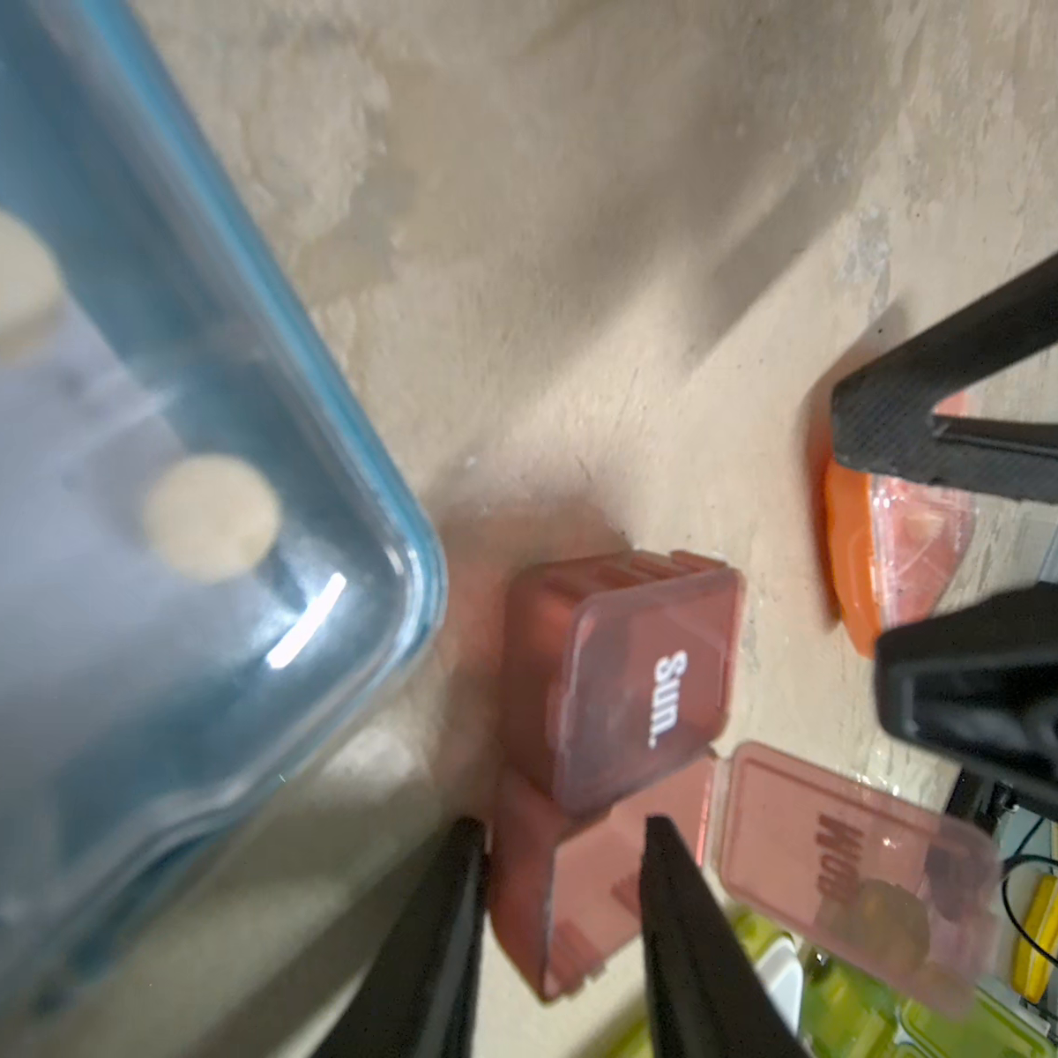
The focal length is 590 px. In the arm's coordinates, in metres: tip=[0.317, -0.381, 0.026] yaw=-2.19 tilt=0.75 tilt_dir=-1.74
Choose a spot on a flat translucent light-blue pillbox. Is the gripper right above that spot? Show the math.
Flat translucent light-blue pillbox: pixel (72, 460)
Where the gripper would land: (569, 848)
Error right in the image ≈ -0.055 m
Error up in the image ≈ 0.062 m
Image right, in the arm's axes = (cos(yaw), sin(yaw)) = (cos(-2.19), sin(-2.19)) = (-0.580, -0.814)
Image up, in the arm's axes = (-sin(yaw), cos(yaw)) = (0.814, -0.580)
Move = error right * image right + error up * image up = -0.055 * (-0.580, -0.814) + 0.062 * (0.814, -0.580) = (0.082, 0.009) m
Target = tip + move = (0.317, -0.381) + (0.082, 0.009) = (0.399, -0.372) m
Distance to move = sqrt(0.082^2 + 0.009^2) = 0.082 m
Lined up (within 0.02 m)? 0.082 >= 0.02, so no
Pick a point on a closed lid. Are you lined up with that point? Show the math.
Closed lid: pixel (653, 698)
Where the gripper would land: (569, 848)
Error right in the image ≈ 0.009 m
Error up in the image ≈ 0.025 m
Image right, in the arm's axes = (cos(yaw), sin(yaw)) = (cos(-2.19), sin(-2.19)) = (-0.580, -0.814)
Image up, in the arm's axes = (-sin(yaw), cos(yaw)) = (0.814, -0.580)
Move = error right * image right + error up * image up = 0.009 * (-0.580, -0.814) + 0.025 * (0.814, -0.580) = (0.015, -0.022) m
Target = tip + move = (0.317, -0.381) + (0.015, -0.022) = (0.332, -0.403) m
Distance to move = sqrt(0.015^2 + (-0.022)^2) = 0.027 m
Lined up (within 0.02 m)? 0.027 >= 0.02, so no
